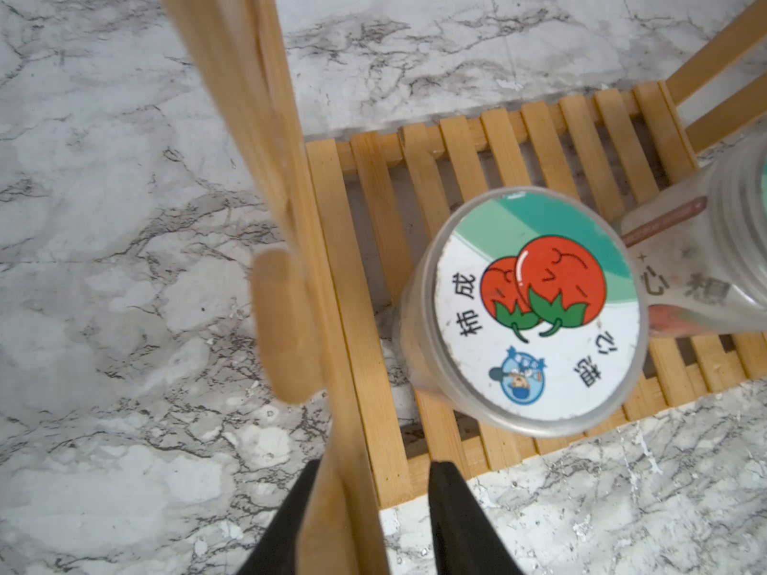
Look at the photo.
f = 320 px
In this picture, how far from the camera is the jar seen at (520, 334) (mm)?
Close to 105 mm.
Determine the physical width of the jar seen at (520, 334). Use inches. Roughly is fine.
About 3 in, judging by the image.
